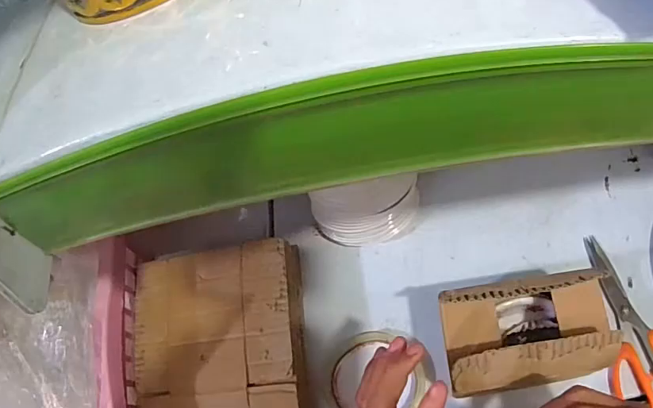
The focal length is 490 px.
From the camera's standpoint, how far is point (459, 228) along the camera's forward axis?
0.470 m

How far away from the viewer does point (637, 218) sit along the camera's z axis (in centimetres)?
42.4

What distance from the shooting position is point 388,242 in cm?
48.3

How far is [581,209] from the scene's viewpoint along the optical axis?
0.444m

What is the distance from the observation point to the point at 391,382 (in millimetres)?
265

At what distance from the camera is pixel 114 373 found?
1.158 ft

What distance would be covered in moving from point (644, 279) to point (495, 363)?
21.2cm

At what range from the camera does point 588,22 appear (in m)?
0.115

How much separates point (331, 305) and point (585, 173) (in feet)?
0.980

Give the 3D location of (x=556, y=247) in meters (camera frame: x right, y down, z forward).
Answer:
(0.222, 0.041, 0.434)

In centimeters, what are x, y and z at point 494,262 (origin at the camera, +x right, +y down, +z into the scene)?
(16.2, 5.6, 44.6)

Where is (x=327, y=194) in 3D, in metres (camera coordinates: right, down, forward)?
(0.001, -0.009, 0.450)

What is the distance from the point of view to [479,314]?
0.346m

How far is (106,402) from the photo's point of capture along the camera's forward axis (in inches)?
13.21
